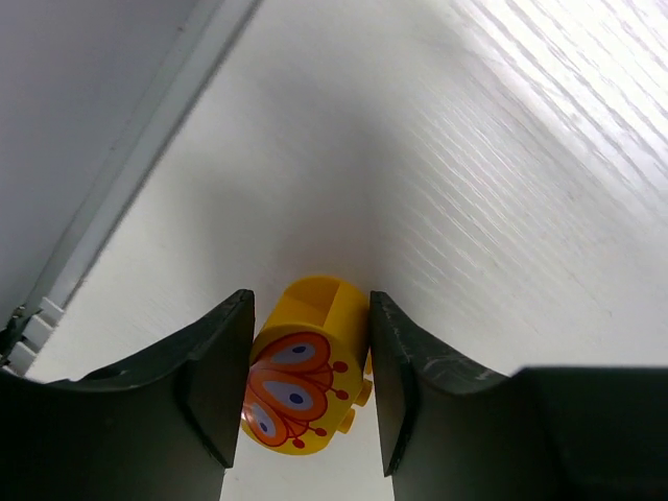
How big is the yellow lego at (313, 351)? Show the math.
Physical size ≈ 6.3 cm
Endpoints: (299, 454), (324, 276)
Apparent size = √((324 - 299)² + (454 - 276)²) = 180 px
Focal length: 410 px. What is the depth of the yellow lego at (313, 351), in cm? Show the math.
Depth = focal length · physical size / apparent size = 410 · 6.3 / 180 = 14.3 cm
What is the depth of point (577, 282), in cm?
13.3
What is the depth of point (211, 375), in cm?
9.3
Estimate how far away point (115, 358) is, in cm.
20.3
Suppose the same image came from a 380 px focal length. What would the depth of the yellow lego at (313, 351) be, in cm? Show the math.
Depth = focal length · physical size / apparent size = 380 · 6.3 / 180 = 13.3 cm
